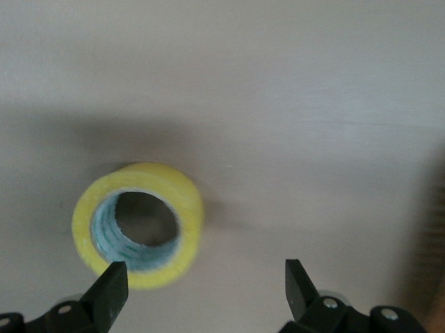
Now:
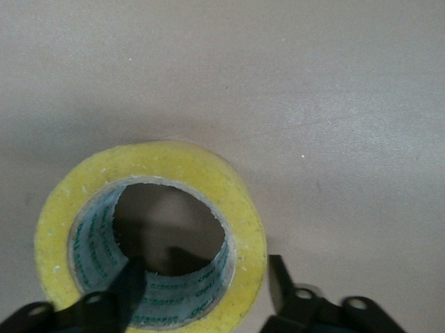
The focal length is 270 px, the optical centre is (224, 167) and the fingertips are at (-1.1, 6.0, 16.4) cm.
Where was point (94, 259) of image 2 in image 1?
[106, 237]
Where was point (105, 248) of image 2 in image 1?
[111, 231]
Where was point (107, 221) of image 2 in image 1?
[111, 214]
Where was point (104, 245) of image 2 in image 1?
[111, 229]
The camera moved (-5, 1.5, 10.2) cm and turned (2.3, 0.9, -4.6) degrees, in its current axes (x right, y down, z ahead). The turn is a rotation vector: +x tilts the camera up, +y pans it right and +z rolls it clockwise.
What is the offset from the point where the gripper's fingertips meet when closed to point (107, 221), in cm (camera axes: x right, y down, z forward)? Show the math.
In image 1: (111, 214)
Lens distortion: small
Without the rotation = (111, 214) rotated by (-2.3, -0.9, 4.6) degrees = (101, 216)
Shift in x = 101 - 107 = -6 px, too small to triangulate
Estimated depth ~ 16.3 cm
Right of the camera = (x - centre x) * depth / focal length = (107 - 224) * 16.3 / 270 = -7.1 cm
Down from the camera = (y - centre y) * depth / focal length = (221 - 167) * 16.3 / 270 = 3.3 cm
From the fingertips = (right, down, depth) - fingertips = (-7.1, 3.3, 16.3) - (-1.1, 6.0, 16.4) = (-6.0, -2.7, -0.1) cm
Would closing now pinch that exact spot? no
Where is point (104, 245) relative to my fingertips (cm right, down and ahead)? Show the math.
In image 1: (111, 229)
Lens distortion: small, but the parallax is too slight for a reliable depth
Estimated depth ~ 15.9 cm
Right of the camera = (x - centre x) * depth / focal length = (104 - 224) * 15.9 / 270 = -7.1 cm
Down from the camera = (y - centre y) * depth / focal length = (245 - 167) * 15.9 / 270 = 4.6 cm
From the fingertips = (right, down, depth) - fingertips = (-7.1, 4.6, 15.9) - (-1.1, 6.0, 16.4) = (-6.0, -1.4, -0.5) cm
Would closing now pinch that exact spot? no
